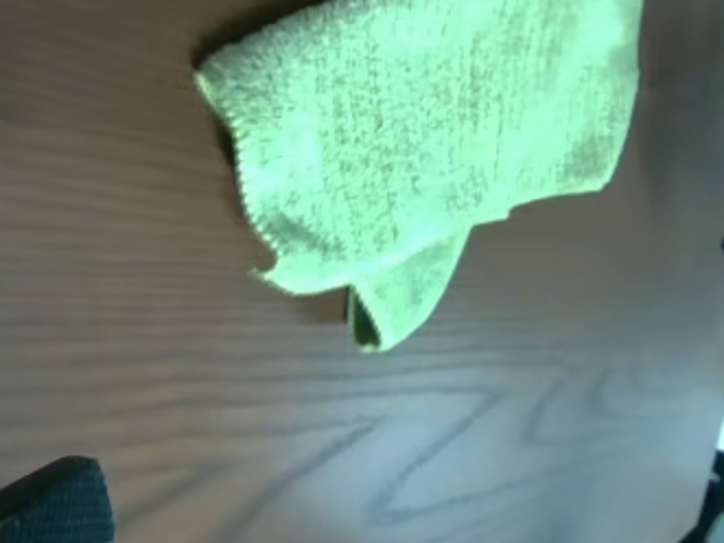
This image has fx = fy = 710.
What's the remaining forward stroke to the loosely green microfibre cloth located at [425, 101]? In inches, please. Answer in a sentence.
The approach-axis offset between the TCP and the loosely green microfibre cloth located at [425, 101] is 7.7in.

